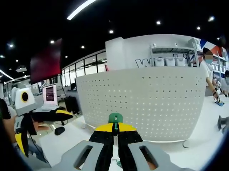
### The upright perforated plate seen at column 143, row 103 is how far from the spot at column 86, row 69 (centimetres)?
460.9 cm

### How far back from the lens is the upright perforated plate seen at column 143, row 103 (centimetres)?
28.4 cm

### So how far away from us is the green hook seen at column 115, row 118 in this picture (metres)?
0.124 m

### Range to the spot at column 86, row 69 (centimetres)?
430.7 cm

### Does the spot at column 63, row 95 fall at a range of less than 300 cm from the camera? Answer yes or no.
no

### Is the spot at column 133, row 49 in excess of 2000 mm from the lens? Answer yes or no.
yes

